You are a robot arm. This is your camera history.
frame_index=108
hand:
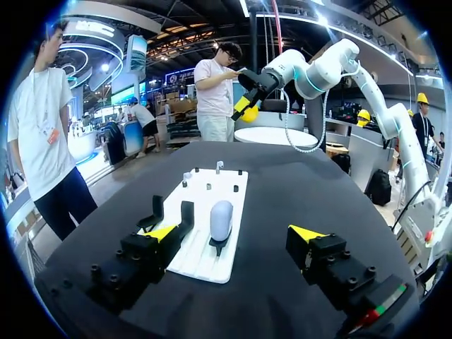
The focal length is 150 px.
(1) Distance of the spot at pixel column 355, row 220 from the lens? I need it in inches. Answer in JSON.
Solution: {"value_in": 8.1}
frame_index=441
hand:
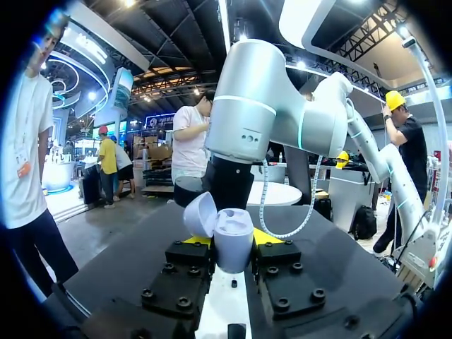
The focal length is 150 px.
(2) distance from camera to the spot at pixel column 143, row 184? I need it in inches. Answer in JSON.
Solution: {"value_in": 122.4}
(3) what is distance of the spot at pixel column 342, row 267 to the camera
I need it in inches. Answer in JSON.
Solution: {"value_in": 8.0}
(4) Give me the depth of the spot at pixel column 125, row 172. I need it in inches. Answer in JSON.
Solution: {"value_in": 92.6}
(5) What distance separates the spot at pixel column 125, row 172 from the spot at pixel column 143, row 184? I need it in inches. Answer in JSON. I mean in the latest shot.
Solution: {"value_in": 31.9}
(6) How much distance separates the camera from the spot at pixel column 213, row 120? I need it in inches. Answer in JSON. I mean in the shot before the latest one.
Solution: {"value_in": 44.5}
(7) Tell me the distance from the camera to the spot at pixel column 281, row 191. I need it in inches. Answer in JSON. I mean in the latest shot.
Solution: {"value_in": 40.3}
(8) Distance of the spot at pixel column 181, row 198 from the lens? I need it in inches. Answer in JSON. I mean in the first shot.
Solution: {"value_in": 11.3}
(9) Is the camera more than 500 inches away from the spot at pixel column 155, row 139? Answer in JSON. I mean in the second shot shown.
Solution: {"value": false}
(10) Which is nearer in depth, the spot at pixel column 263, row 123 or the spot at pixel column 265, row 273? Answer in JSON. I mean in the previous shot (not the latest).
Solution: {"value": "spot at pixel column 265, row 273"}
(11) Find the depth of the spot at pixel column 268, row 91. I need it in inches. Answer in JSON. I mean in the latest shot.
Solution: {"value_in": 6.7}
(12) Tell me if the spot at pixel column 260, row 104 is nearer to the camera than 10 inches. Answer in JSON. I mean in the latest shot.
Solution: {"value": true}
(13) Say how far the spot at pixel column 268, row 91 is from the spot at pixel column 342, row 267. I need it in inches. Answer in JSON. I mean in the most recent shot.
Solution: {"value_in": 14.4}
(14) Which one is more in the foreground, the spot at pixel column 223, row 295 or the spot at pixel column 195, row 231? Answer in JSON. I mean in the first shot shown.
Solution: {"value": "spot at pixel column 223, row 295"}
